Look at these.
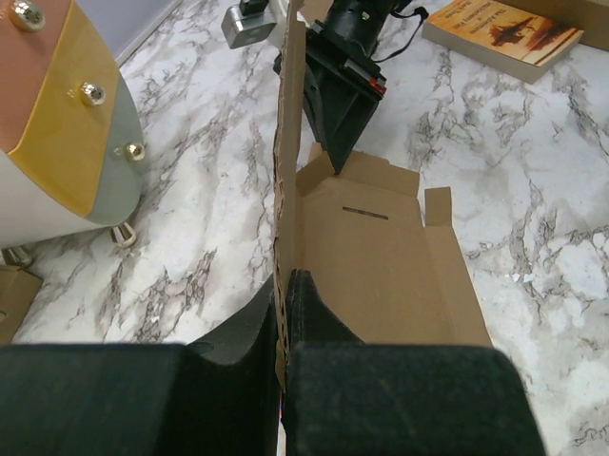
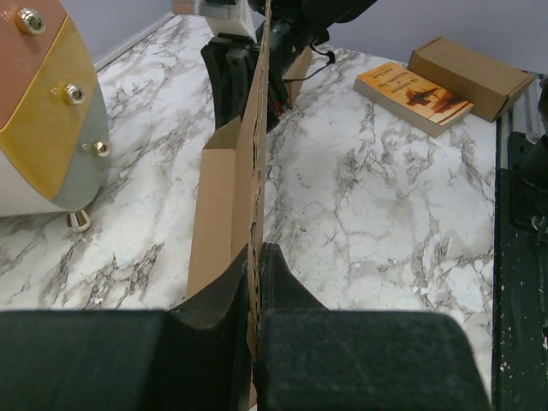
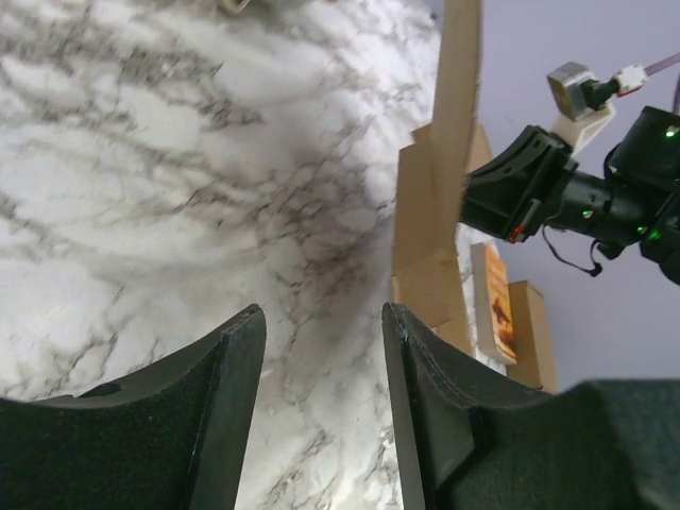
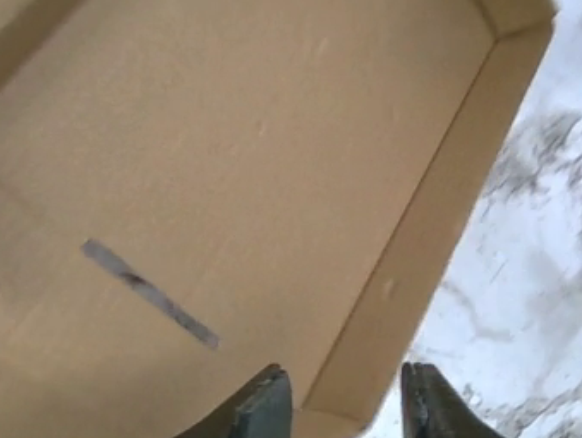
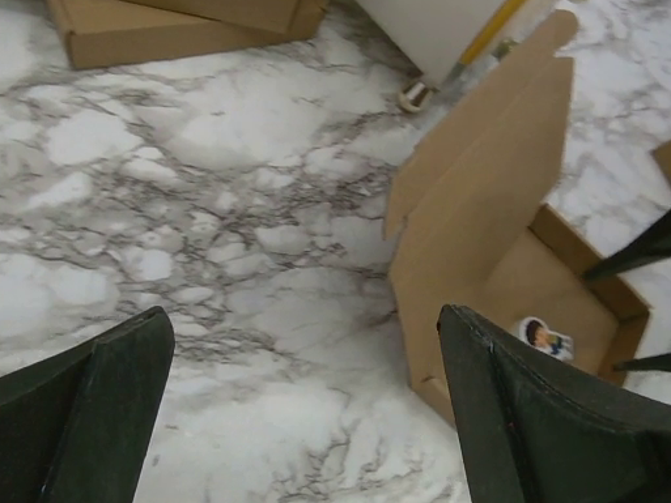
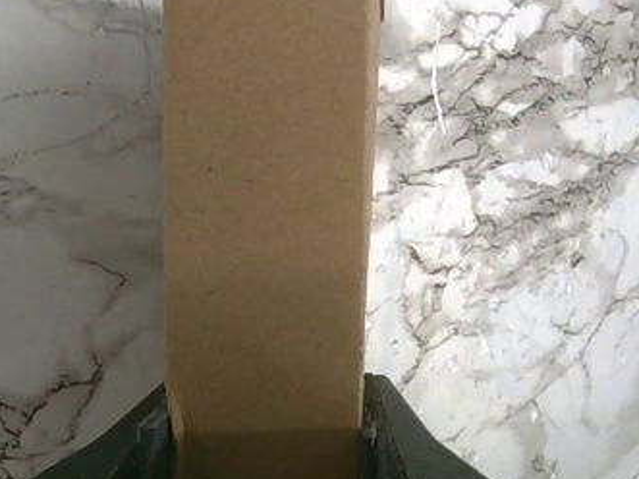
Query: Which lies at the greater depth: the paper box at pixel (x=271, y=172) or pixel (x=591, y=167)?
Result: pixel (x=591, y=167)
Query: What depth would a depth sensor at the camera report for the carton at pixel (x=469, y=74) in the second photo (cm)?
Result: 55.8
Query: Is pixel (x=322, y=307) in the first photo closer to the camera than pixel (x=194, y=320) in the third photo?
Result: yes
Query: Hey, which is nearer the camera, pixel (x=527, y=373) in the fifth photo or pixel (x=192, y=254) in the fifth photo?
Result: pixel (x=527, y=373) in the fifth photo
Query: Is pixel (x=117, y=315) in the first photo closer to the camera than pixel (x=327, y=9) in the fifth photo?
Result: yes
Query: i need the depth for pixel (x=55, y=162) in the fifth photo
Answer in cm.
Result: 32.5
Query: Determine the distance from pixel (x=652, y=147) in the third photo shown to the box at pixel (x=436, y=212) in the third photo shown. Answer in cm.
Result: 26.3
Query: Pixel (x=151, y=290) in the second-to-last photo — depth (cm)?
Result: 31.9
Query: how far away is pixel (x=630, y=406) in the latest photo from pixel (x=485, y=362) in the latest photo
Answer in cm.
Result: 14.7
